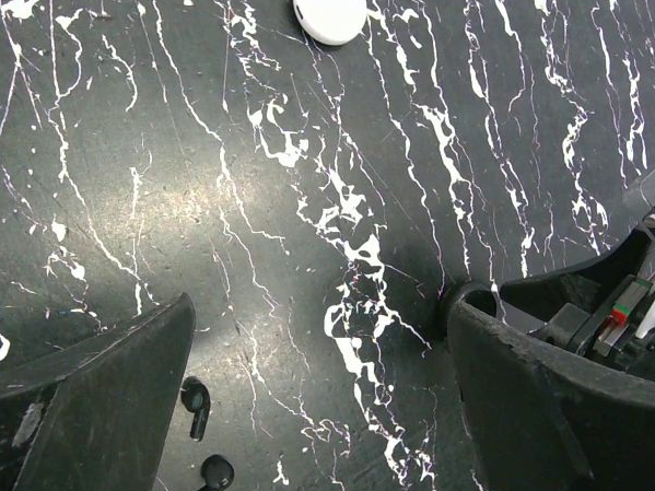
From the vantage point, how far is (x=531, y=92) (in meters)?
0.383

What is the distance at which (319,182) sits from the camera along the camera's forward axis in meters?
0.278

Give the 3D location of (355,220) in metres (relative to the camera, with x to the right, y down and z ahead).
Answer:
(0.019, -0.017, 0.289)

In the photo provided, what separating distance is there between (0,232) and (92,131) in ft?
0.213

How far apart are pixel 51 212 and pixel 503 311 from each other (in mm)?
321

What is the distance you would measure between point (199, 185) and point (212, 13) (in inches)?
4.04

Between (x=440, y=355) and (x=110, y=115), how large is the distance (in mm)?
264

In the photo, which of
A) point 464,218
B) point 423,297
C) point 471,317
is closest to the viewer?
point 471,317

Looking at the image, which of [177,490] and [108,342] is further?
[177,490]

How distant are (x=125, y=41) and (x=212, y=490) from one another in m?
0.248

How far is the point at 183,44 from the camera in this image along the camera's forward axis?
9.53 inches

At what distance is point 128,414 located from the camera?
0.328 feet

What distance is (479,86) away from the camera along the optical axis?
1.155 feet

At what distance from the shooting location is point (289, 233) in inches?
10.46

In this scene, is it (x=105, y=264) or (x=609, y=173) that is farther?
(x=609, y=173)

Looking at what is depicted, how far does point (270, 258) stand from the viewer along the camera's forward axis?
25.9cm

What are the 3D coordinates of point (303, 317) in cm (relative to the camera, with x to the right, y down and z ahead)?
(-1.5, 4.5, 26.7)

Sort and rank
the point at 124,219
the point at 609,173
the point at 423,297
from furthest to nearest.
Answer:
the point at 609,173
the point at 423,297
the point at 124,219

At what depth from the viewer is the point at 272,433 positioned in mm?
253

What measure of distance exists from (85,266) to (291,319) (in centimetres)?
11.7

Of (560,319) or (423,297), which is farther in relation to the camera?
(423,297)

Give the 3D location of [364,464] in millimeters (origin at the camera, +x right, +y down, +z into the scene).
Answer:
(25, 145, 281)

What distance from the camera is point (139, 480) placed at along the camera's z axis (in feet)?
0.346
